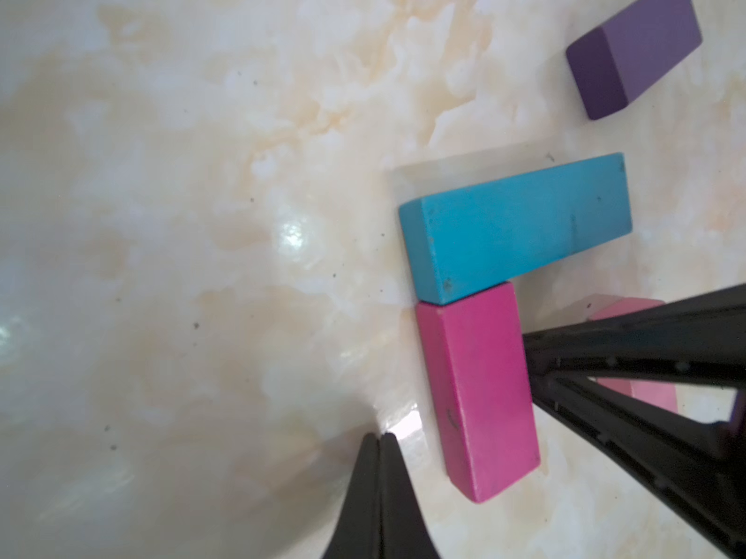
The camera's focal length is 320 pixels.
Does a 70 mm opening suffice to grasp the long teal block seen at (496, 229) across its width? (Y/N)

Y.

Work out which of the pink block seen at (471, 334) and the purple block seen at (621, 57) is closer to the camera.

The pink block.

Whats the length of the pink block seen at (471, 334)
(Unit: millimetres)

59 mm.

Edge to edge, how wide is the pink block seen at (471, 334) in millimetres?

31 mm.

